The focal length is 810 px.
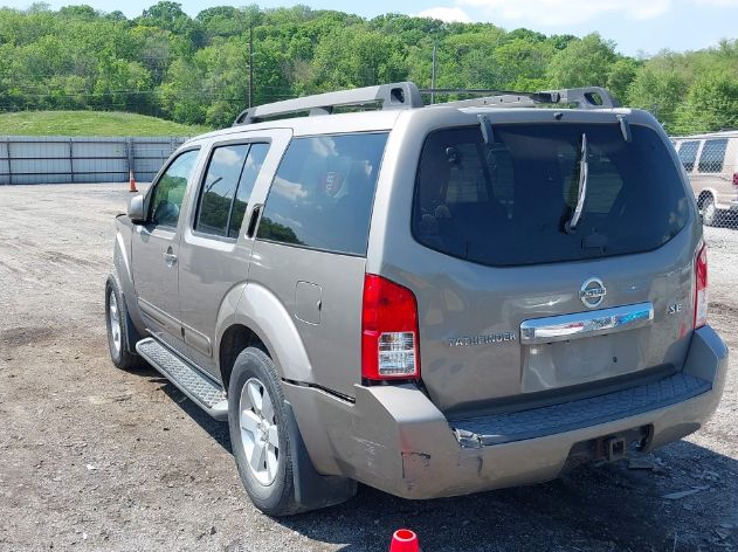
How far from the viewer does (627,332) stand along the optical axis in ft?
12.2

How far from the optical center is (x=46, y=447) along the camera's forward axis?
5.12 meters

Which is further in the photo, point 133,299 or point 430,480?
point 133,299

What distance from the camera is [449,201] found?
3.41 metres

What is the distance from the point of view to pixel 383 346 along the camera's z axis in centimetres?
327

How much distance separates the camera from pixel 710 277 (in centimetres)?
1137

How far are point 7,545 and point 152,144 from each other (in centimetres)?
4312

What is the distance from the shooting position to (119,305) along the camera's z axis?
658 centimetres

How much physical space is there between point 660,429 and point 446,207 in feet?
4.70

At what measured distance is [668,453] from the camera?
4998 mm

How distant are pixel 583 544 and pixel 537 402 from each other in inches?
31.9

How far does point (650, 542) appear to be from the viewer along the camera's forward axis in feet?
12.5

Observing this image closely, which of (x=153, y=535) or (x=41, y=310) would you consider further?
(x=41, y=310)

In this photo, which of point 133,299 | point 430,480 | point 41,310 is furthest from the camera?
point 41,310

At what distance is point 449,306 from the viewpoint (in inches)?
130

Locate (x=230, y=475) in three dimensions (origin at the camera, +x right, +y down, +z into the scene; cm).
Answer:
(-81, 116, 467)

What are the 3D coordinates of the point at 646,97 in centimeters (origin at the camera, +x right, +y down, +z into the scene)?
(2559, -1646, 7692)

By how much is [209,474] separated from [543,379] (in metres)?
2.19

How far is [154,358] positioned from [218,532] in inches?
78.7

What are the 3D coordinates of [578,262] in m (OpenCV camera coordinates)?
(0.91, -0.06, 3.57)

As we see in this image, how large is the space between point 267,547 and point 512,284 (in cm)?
169

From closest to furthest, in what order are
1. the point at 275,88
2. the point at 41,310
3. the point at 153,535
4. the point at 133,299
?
the point at 153,535 < the point at 133,299 < the point at 41,310 < the point at 275,88

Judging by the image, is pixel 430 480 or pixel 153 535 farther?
pixel 153 535
